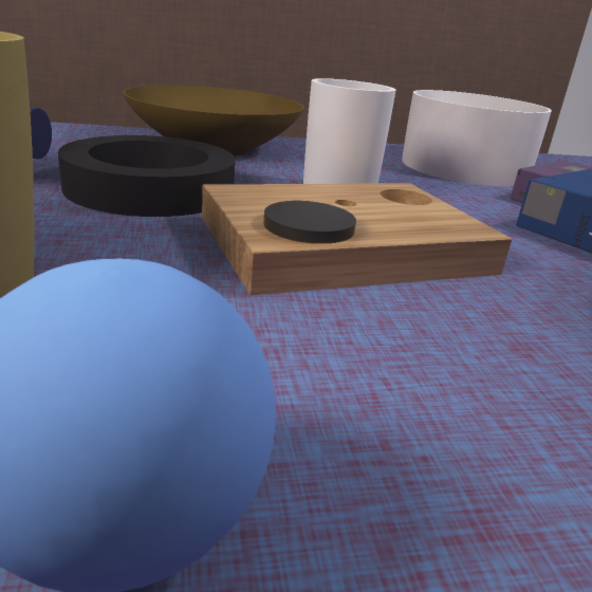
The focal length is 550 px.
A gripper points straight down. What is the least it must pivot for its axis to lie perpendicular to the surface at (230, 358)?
50°

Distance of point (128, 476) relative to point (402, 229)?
22.1 centimetres

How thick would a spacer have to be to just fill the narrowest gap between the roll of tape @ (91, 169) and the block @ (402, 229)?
0.9 centimetres

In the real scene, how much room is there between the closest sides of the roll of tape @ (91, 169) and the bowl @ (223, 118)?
1.7 centimetres

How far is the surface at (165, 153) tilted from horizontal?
90°

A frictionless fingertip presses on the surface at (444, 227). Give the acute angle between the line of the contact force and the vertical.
0°

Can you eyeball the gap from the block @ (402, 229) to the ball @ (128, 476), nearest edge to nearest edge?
9.6 centimetres

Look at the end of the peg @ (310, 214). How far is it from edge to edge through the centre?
4.5 centimetres

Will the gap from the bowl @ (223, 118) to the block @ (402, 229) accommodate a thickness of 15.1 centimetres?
no

